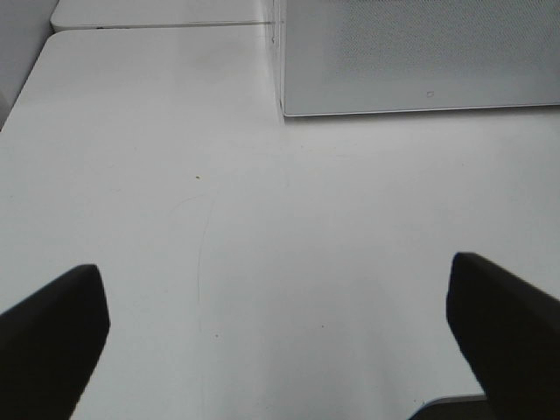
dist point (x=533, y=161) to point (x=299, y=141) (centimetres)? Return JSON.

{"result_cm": 27.0}

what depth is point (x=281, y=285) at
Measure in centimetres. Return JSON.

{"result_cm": 40.2}

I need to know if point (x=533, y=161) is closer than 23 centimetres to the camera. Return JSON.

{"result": false}

